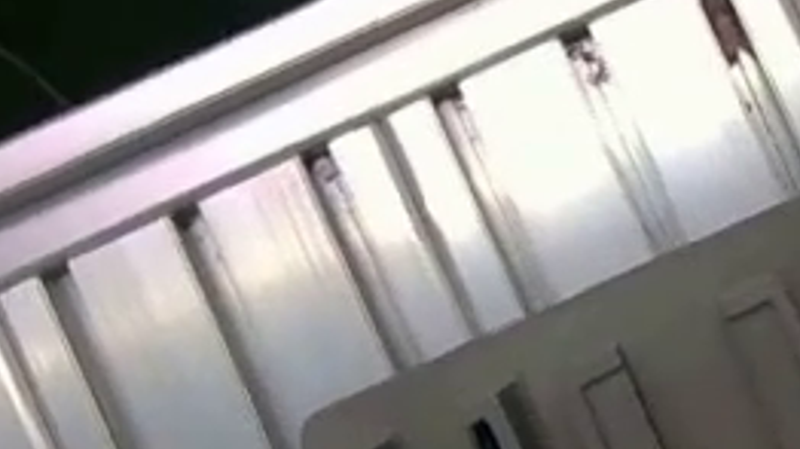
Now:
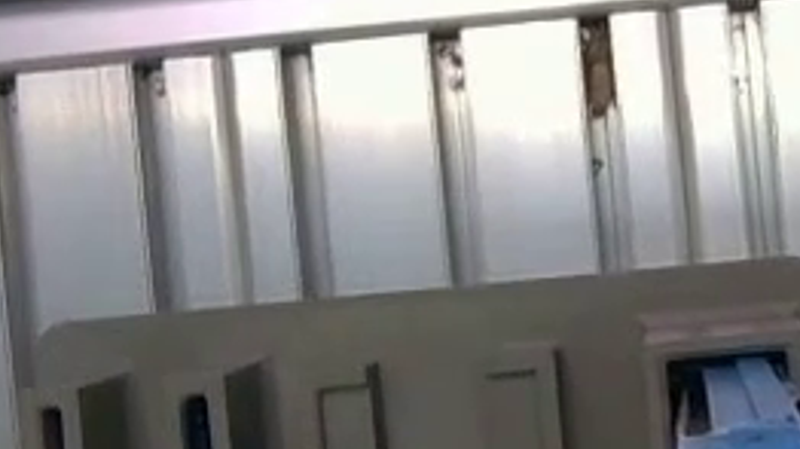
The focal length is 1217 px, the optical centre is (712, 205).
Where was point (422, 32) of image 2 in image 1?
[555, 38]
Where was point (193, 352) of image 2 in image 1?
[447, 396]
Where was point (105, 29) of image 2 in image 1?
[262, 134]
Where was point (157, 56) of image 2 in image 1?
[320, 142]
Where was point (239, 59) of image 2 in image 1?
[395, 120]
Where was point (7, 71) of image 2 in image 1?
[188, 202]
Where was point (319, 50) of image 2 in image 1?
[467, 86]
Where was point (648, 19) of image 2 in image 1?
out of view
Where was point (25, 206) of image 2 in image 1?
[245, 318]
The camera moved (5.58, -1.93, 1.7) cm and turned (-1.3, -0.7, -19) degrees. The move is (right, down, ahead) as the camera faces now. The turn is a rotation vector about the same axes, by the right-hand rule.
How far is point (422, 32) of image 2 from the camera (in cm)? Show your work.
Same point in image 1: (555, 38)
Lens distortion: small
Corrected for the turn = (555, 38) rotated by (1.3, 0.7, 19) degrees = (637, -29)
Parallax in x = 637 - 422 = 215 px
Pixels from centre = 637 - 712 = -75 px
Depth = (focal length * move right - pixels from centre * move ahead) / parallax = (1217 * 5.58 - (-75) * 1.7) / 215 = (6790.86 - (-127.5)) / 215 = 6918.36 / 215 = 32.2 cm
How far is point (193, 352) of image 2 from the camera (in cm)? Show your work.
Same point in image 1: (447, 396)
Lens distortion: small
Corrected for the turn = (447, 396) rotated by (1.3, 0.7, 19) degrees = (420, 274)
Parallax in x = 420 - 193 = 227 px
Pixels from centre = 420 - 712 = -292 px
Depth = (focal length * move right - pixels from centre * move ahead) / parallax = (1217 * 5.58 - (-292) * 1.7) / 227 = (6790.86 - (-496.4)) / 227 = 7287.26 / 227 = 32.1 cm
